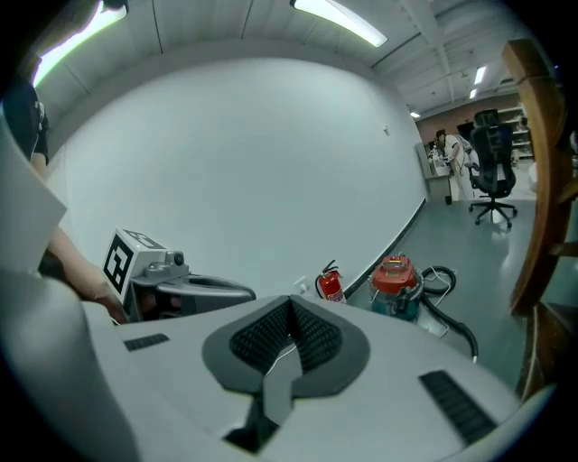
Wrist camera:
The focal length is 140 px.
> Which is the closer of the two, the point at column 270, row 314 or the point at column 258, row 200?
The point at column 270, row 314
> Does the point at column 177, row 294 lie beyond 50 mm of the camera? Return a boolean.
True
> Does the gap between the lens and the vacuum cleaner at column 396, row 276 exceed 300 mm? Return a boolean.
True
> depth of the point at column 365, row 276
1115 mm
